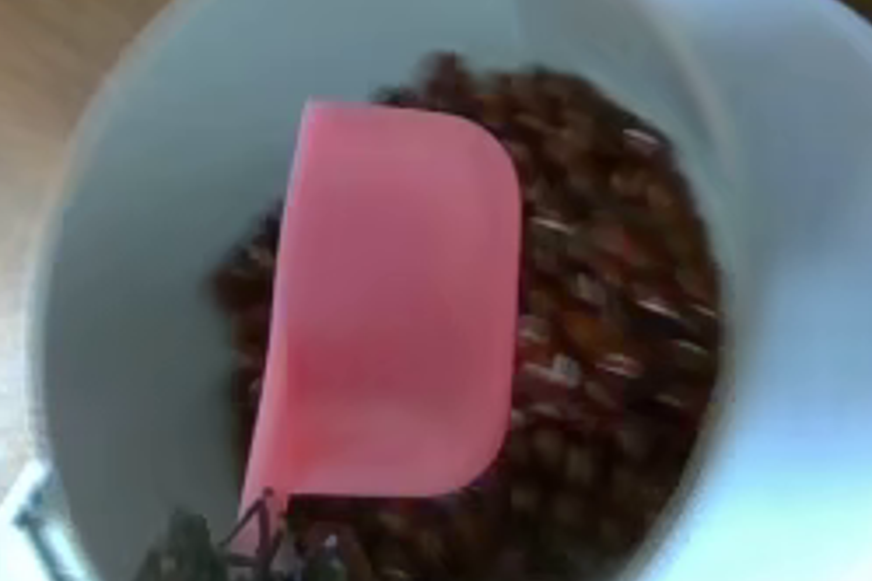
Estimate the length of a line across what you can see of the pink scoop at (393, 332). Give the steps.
Real size ≈ 3.7 cm
Opposite edges: (370, 495), (425, 114)
Apparent size = √((425 − 370)² + (495 − 114)²) = 385 px
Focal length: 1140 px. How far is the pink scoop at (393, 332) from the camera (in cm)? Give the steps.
Depth = focal length × real size ÷ apparent size = 1140 × 3.7 ÷ 385 = 11.0 cm
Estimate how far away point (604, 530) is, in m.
0.173
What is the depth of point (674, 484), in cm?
16.9
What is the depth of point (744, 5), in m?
0.187
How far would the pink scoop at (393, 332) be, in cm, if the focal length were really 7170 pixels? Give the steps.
Depth = focal length × real size ÷ apparent size = 7170 × 3.7 ÷ 385 = 68.9 cm
